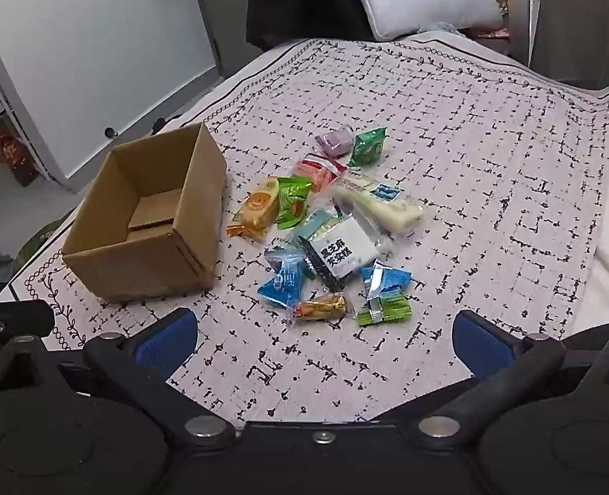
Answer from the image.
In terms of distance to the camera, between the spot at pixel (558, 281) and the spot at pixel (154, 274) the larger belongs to the spot at pixel (154, 274).
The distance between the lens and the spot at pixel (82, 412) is 5.7 cm.
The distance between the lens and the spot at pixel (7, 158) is 140.1 cm.
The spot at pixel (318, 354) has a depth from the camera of 34.7 cm.
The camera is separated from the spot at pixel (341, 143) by 51.9 cm.
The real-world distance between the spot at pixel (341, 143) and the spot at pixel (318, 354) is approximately 29.2 cm.
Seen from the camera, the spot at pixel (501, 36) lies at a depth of 75.8 cm.
